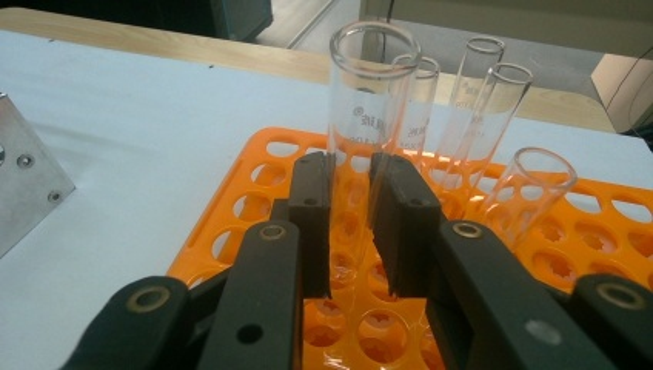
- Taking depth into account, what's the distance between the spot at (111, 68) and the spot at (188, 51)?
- Best guess: 98 mm.
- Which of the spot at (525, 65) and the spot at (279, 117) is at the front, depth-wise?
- It's the spot at (279, 117).
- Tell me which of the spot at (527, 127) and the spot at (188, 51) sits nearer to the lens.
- It looks like the spot at (527, 127) is nearer.
